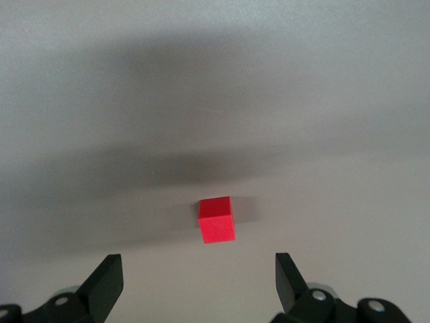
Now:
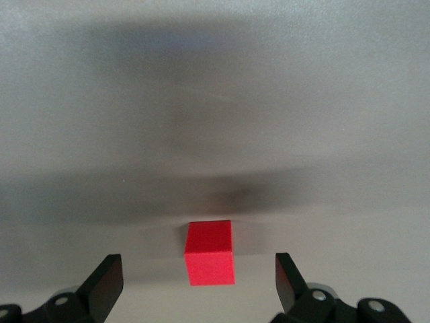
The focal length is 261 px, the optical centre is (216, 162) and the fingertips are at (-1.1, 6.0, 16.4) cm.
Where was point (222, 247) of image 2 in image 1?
[225, 212]
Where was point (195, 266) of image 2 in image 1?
[206, 228]
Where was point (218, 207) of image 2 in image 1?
[220, 186]
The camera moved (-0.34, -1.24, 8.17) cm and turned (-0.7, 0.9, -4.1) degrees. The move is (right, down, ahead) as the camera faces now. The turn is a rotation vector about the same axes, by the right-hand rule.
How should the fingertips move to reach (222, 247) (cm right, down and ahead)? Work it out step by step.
Same point in image 1: (225, 212)
Lens distortion: small
With the camera's turn undone = (225, 212) rotated by (0.7, -0.9, 4.1) degrees = (217, 209)
Disparity in y = 209 - 247 = -38 px
Pixels from centre = 209 - 162 = 47 px
Depth = (focal length * move down - pixels from centre * move ahead) / disparity = (261 * (-1.24) - 47 * 8.17) / (-38) = (-323.64 - 383.99) / (-38) = -707.63 / (-38) = 18.6 cm
Right of the camera = (x - centre x) * depth / focal length = (222 - 216) * 18.6 / 261 = 0.4 cm
Down from the camera = (y - centre y) * depth / focal length = (247 - 162) * 18.6 / 261 = 6.1 cm
From the fingertips = (right, down, depth) - fingertips = (0.4, 6.1, 18.6) - (-1.1, 6.0, 16.4) = (1.5, 0.1, 2.2) cm
Between the fingers? no
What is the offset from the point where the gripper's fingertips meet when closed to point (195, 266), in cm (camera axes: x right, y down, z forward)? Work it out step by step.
Same point in image 1: (206, 228)
Lens distortion: small
With the camera's turn undone = (206, 228) rotated by (0.7, -0.9, 4.1) degrees = (197, 224)
Disparity in y = 224 - 266 = -42 px
Pixels from centre = 224 - 162 = 62 px
Depth = (focal length * move down - pixels from centre * move ahead) / disparity = (261 * (-1.24) - 62 * 8.17) / (-42) = (-323.64 - 506.54) / (-42) = -830.18 / (-42) = 19.8 cm
Right of the camera = (x - centre x) * depth / focal length = (195 - 216) * 19.8 / 261 = -1.6 cm
Down from the camera = (y - centre y) * depth / focal length = (266 - 162) * 19.8 / 261 = 7.9 cm
From the fingertips = (right, down, depth) - fingertips = (-1.6, 7.9, 19.8) - (-1.1, 6.0, 16.4) = (-0.5, 1.9, 3.4) cm
Between the fingers? no
